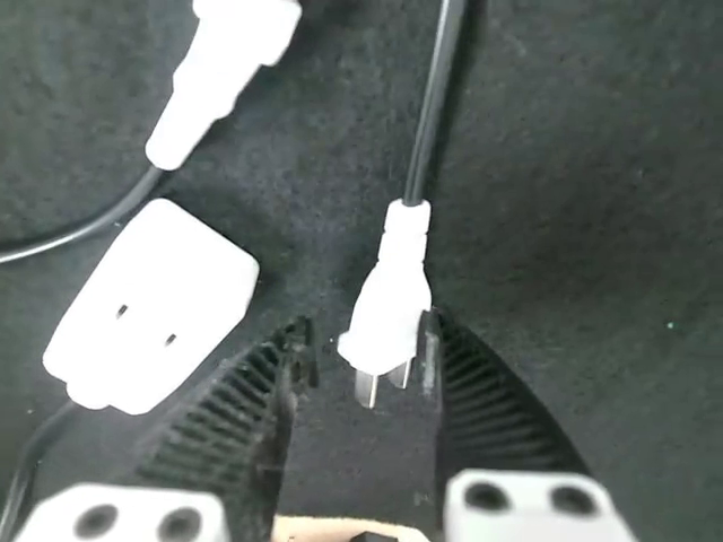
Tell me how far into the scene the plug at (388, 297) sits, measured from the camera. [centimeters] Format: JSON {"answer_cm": 11.9}
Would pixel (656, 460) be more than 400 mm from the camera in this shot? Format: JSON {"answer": false}
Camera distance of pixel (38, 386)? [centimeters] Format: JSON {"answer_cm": 14.9}
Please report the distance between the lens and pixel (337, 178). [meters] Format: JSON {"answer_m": 0.111}
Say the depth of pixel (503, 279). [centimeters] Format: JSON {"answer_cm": 12.3}
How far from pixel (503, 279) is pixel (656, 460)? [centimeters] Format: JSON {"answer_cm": 8.5}
